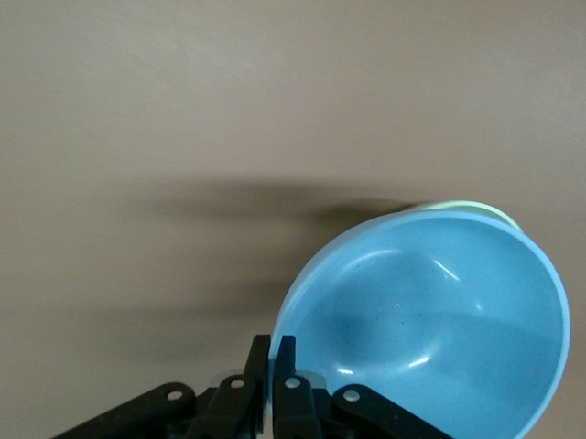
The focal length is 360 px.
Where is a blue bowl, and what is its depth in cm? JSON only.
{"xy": [436, 308], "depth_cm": 19.9}
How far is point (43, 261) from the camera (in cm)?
26.5
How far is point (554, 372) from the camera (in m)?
0.17
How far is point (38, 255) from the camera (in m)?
0.26
